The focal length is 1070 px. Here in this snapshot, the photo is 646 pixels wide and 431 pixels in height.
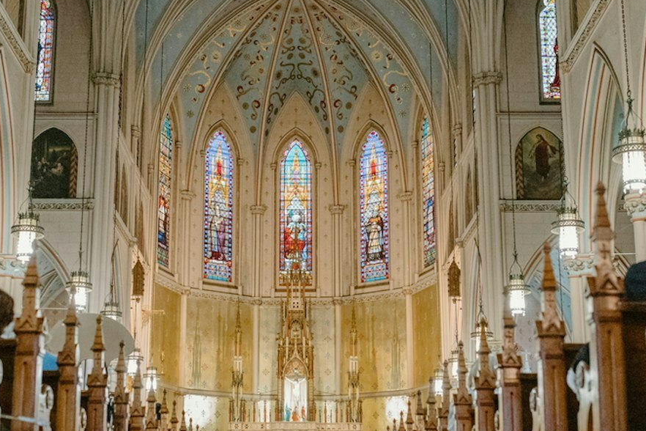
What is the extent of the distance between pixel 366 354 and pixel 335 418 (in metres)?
2.25

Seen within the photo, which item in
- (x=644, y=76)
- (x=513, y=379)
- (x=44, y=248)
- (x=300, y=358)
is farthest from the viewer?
(x=300, y=358)

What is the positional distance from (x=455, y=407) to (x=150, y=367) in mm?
18299

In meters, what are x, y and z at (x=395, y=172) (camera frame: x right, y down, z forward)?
(2.23, -1.32, 33.30)

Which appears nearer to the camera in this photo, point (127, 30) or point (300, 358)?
point (127, 30)

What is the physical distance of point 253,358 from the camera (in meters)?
33.3

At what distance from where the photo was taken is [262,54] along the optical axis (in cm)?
3346

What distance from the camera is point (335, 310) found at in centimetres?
3368

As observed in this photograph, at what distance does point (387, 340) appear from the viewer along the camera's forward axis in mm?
32708

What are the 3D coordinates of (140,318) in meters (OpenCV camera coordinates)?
(-4.72, 2.66, 27.47)

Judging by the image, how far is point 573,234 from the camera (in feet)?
51.6

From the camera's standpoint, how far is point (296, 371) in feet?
103

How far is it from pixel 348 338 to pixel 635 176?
21.3 m

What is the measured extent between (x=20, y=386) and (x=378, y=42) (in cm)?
2574

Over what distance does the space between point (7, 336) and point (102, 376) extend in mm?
944

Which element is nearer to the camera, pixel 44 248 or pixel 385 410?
pixel 44 248

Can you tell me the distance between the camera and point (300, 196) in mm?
34734

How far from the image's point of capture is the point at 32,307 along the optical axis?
7179 millimetres

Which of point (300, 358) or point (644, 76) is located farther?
point (300, 358)

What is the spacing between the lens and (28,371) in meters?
7.08

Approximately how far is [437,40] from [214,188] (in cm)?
991

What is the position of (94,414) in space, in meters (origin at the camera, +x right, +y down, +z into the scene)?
(-2.03, 1.77, 9.42)

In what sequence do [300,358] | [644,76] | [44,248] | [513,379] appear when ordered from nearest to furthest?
[513,379] < [644,76] < [44,248] < [300,358]
